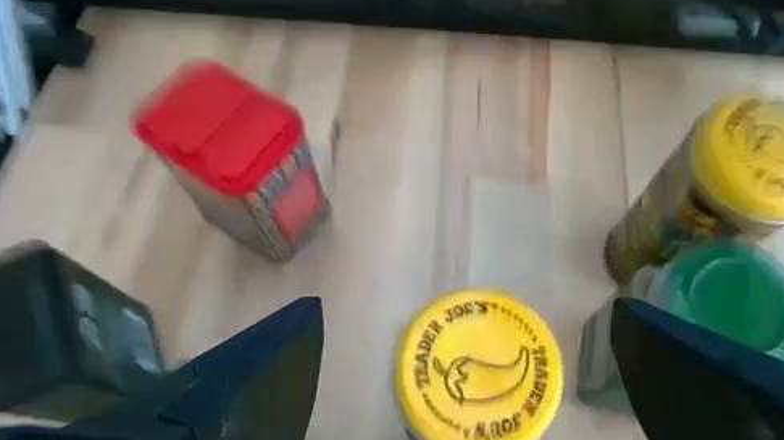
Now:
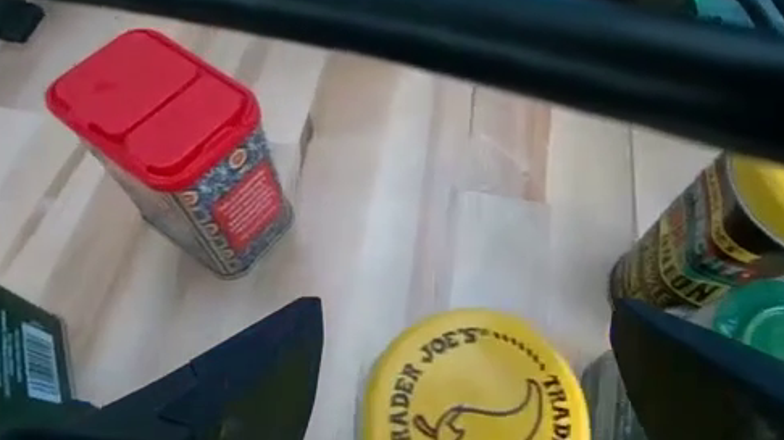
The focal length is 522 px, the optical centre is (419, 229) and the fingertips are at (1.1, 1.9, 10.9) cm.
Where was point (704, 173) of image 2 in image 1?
[673, 153]
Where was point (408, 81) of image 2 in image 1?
[420, 79]
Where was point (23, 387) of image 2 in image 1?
[132, 356]
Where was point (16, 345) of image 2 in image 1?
[123, 325]
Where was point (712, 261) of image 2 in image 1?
[682, 226]
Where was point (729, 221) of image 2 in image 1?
[692, 193]
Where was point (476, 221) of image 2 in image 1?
[487, 205]
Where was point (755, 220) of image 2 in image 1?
[711, 191]
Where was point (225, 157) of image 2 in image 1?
[278, 164]
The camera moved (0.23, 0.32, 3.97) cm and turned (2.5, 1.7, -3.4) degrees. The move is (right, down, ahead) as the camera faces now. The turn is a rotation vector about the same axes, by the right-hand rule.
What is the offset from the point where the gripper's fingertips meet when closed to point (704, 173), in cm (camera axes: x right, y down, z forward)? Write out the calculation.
In image 1: (673, 153)
Lens distortion: small
Corrected for the turn = (673, 153) rotated by (-2.5, -1.7, 3.4) degrees = (656, 191)
Shift in x = 656 - 704 = -48 px
Pixels from centre = 656 - 419 = 237 px
Depth = (focal length × move right - pixels from centre × move ahead) / shift = (522 × 0.23 - 237 × 3.97) / (-48) = (120.06 - 940.89) / (-48) = -820.83 / (-48) = 17.1 cm
Right of the camera = (x - centre x) × depth / focal length = (704 - 419) × 17.1 / 522 = 9.3 cm
Down from the camera = (y - centre y) × depth / focal length = (173 - 229) × 17.1 / 522 = -1.8 cm
From the fingertips = (right, down, depth) - fingertips = (9.3, -1.8, 17.1) - (1.1, 1.9, 10.9) = (8.2, -3.7, 6.2) cm
Between the fingers? no
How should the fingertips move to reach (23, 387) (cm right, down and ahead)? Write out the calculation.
In image 1: (132, 356)
Lens distortion: small
Corrected for the turn = (132, 356) rotated by (-2.5, -1.7, 3.4) degrees = (100, 365)
Shift in x = 100 - 23 = 77 px
Pixels from centre = 100 - 419 = -319 px
Depth = (focal length × move right - pixels from centre × move ahead) / shift = (522 × 0.23 - (-319) × 3.97) / 77 = (120.06 - (-1266.43)) / 77 = 1386.49 / 77 = 18.0 cm
Right of the camera ≈ -13.8 cm
Down from the camera ≈ 5.6 cm
From the fingertips = (right, down, depth) - fingertips = (-13.8, 5.6, 18.0) - (1.1, 1.9, 10.9) = (-14.9, 3.7, 7.1) cm
Between the fingers? no
